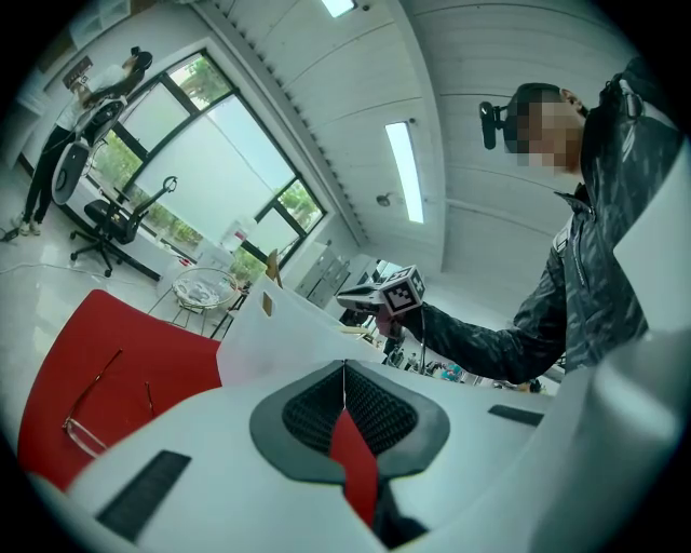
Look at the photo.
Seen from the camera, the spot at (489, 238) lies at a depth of 187.2 cm.
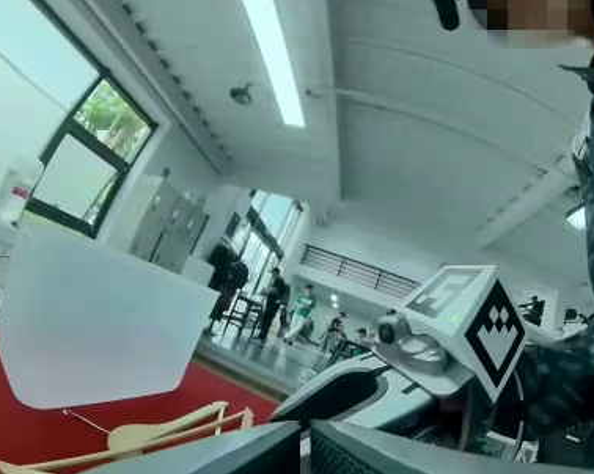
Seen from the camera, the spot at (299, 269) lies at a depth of 468.3 cm.
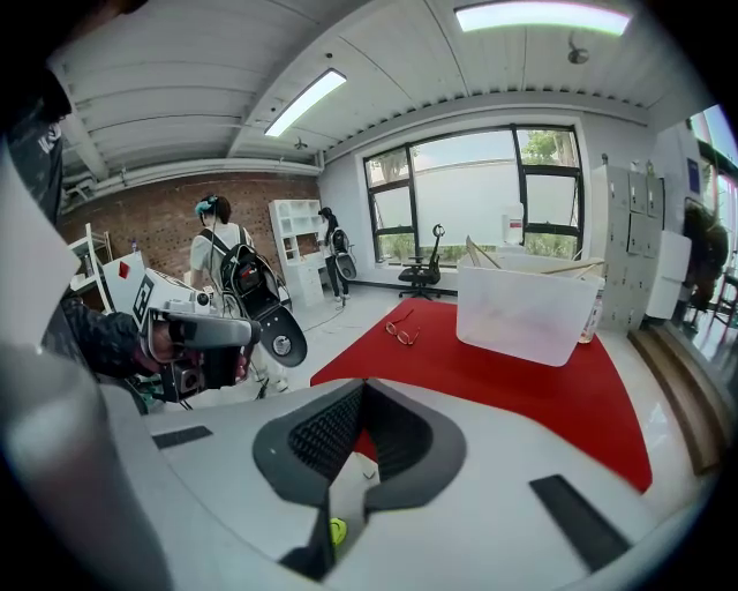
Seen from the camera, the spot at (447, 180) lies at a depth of 249.0 cm.
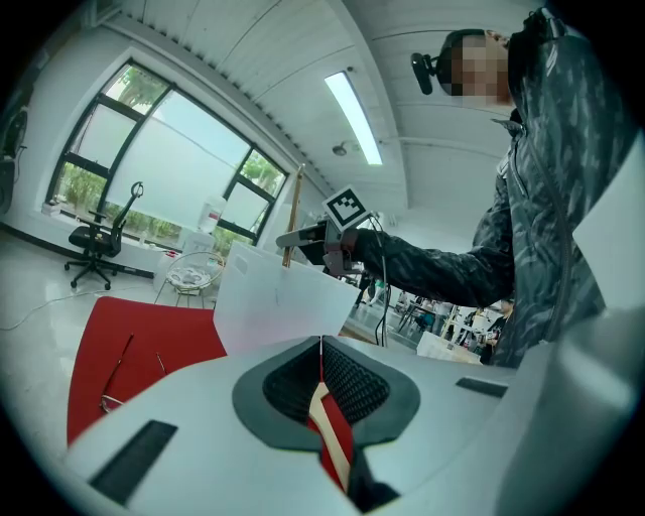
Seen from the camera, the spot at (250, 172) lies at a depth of 252.0 cm.
